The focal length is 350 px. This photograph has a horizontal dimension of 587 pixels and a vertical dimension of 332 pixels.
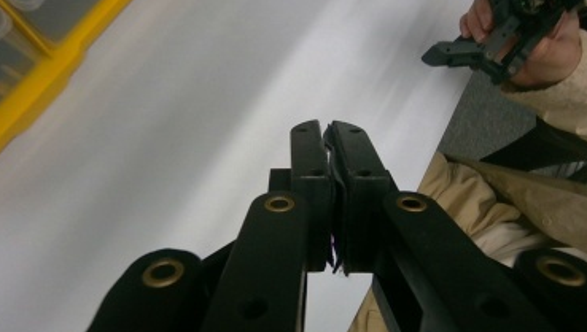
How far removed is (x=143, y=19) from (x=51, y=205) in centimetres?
18.2

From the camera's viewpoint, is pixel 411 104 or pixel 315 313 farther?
pixel 411 104

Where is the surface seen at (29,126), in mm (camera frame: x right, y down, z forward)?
(-216, -33, 284)

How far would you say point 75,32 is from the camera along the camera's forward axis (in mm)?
280

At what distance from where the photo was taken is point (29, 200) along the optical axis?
0.277m

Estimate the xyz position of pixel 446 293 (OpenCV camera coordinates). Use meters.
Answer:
(0.024, 0.020, 0.053)

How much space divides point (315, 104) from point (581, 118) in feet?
0.971

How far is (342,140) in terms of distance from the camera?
10.5 centimetres

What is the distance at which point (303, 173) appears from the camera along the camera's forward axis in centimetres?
8.9

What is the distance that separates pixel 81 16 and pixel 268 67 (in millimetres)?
162

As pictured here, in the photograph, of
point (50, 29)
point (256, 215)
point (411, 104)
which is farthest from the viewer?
point (411, 104)

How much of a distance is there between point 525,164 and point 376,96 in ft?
1.099

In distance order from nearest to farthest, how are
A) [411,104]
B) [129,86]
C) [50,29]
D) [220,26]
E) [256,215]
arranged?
[256,215]
[50,29]
[129,86]
[220,26]
[411,104]

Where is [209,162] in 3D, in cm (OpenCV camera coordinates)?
(-7.7, -0.3, 31.7)

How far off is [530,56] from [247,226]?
32.9cm

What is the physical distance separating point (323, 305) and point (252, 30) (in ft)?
0.912

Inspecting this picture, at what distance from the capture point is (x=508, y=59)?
276 millimetres

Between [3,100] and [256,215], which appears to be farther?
[3,100]

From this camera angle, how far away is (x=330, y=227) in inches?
3.55

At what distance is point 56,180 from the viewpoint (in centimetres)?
28.4

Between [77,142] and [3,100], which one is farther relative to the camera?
[77,142]

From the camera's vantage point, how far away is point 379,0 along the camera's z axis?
390 millimetres

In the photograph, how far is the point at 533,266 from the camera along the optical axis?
61 millimetres
